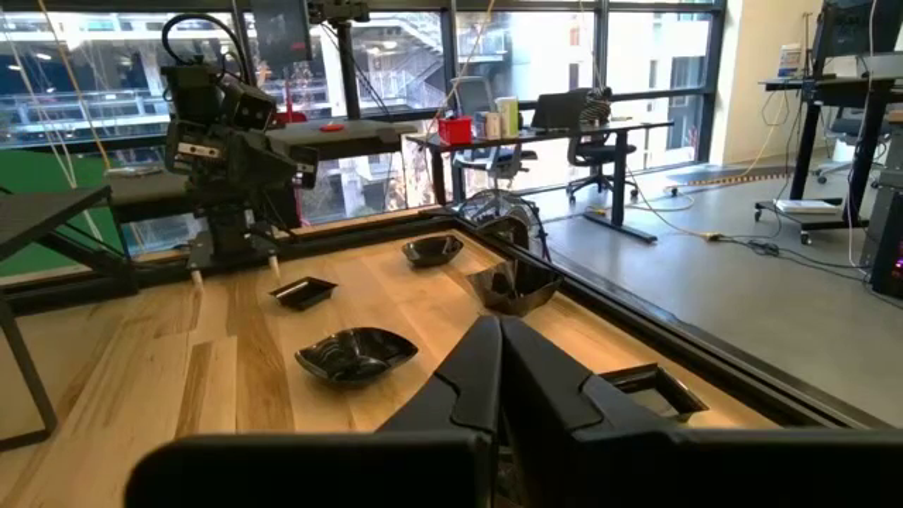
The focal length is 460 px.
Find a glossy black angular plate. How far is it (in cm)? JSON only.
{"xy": [359, 353], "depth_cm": 42.1}
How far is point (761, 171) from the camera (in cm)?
450.1
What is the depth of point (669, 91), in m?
4.31
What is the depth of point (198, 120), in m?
0.55
